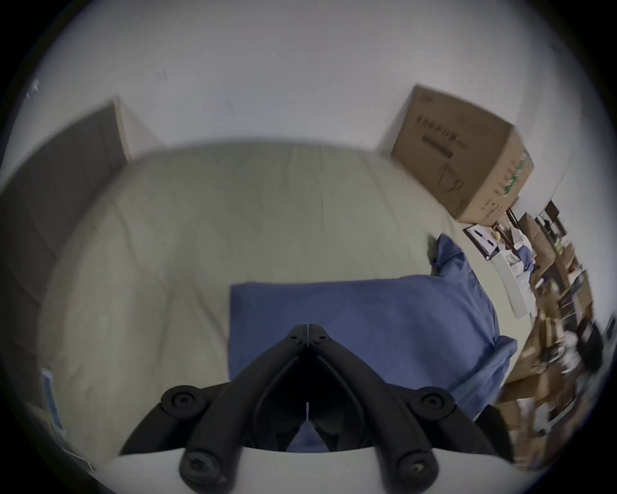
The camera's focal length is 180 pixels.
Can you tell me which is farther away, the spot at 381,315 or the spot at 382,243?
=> the spot at 382,243
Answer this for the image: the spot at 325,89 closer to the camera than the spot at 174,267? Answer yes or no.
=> no
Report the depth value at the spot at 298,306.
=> about 27.4 centimetres
